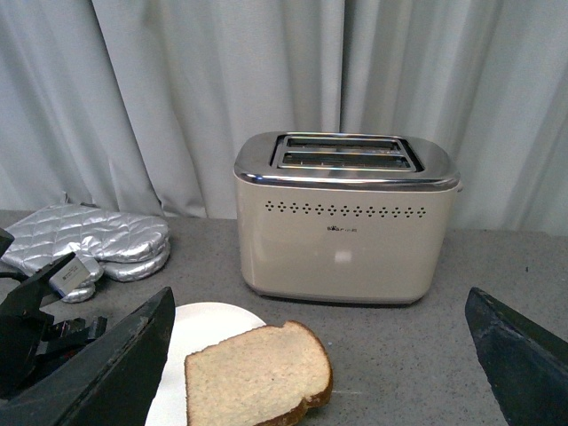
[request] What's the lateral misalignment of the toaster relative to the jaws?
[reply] 2.2 in to the right.
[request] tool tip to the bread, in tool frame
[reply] 1.1 in to the left, 9.1 in down and 5.6 in forward.
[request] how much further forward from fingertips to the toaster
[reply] About 10.0 in.
